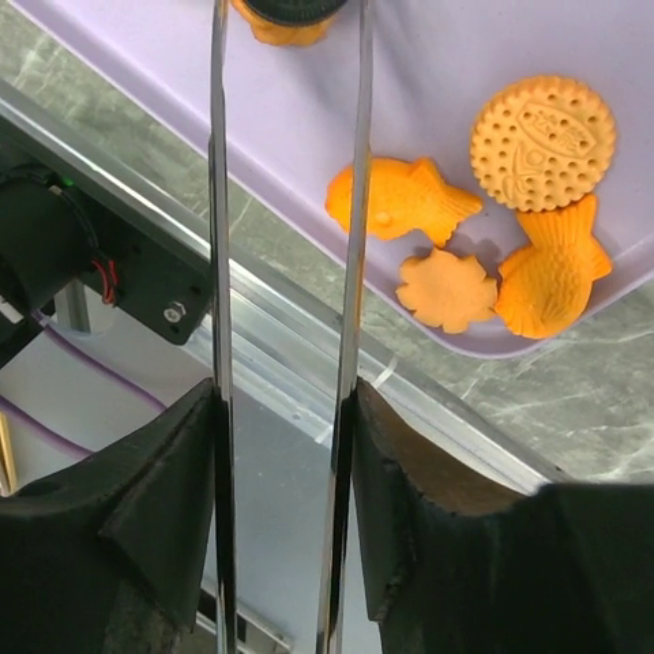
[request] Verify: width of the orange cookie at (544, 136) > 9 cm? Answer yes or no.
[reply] No
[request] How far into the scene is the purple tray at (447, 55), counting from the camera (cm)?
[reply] Around 19 cm
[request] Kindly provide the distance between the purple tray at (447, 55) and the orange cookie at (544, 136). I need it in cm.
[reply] Around 4 cm
